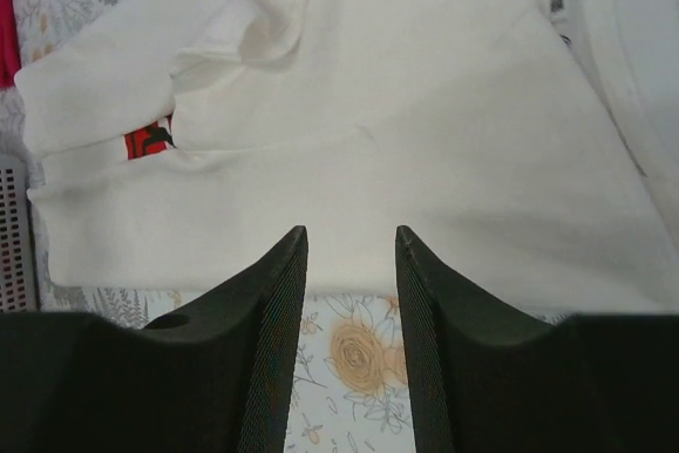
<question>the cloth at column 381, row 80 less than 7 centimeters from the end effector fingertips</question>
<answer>No.</answer>
